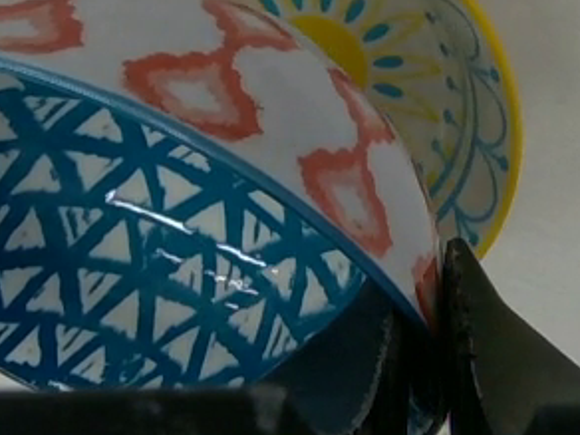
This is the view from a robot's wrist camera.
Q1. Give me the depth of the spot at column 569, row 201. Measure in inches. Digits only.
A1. 9.2

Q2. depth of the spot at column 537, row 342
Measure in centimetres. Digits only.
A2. 9.2

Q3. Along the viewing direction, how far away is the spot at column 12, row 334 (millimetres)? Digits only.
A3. 174

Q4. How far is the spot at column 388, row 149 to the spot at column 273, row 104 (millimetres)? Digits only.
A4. 24

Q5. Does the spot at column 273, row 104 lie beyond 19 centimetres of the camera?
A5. no

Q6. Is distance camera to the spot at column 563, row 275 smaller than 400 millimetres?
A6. yes

